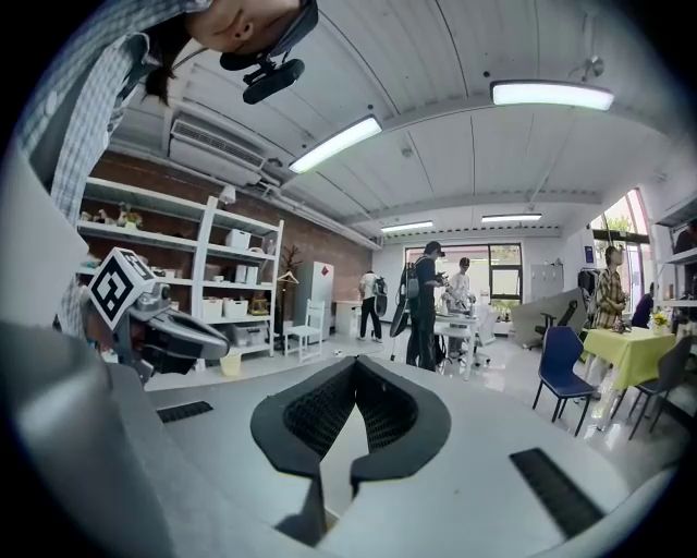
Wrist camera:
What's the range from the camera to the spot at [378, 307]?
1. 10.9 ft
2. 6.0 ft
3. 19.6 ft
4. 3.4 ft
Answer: 1
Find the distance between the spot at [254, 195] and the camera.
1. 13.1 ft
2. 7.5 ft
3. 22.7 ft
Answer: 2
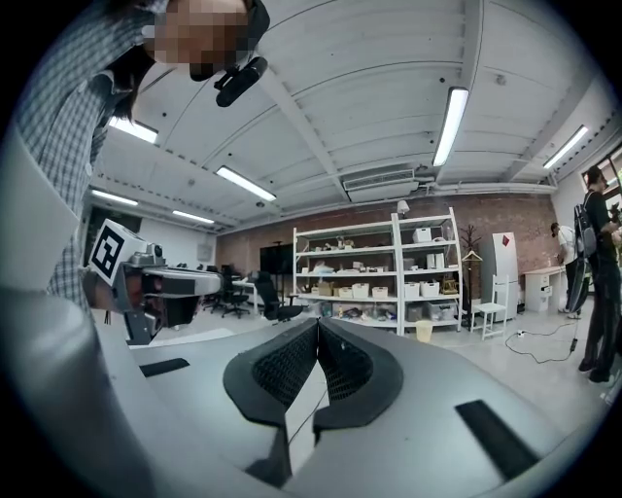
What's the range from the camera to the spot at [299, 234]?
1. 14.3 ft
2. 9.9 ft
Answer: 2
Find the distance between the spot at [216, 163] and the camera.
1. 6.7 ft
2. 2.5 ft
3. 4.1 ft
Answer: 1
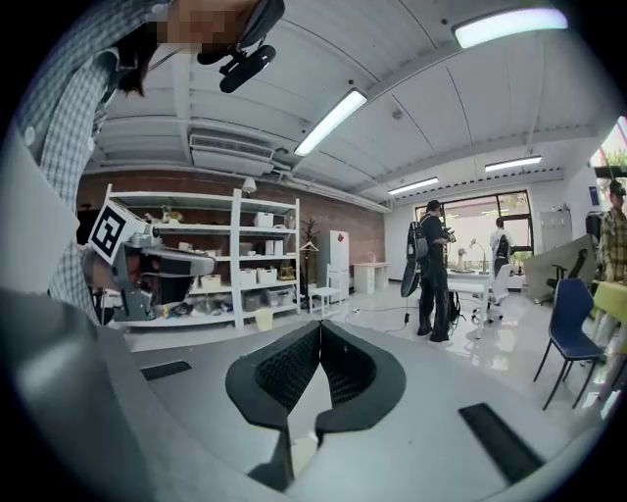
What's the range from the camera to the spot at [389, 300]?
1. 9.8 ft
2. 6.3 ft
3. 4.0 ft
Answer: 1
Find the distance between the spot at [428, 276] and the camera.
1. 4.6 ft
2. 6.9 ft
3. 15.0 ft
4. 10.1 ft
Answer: 1
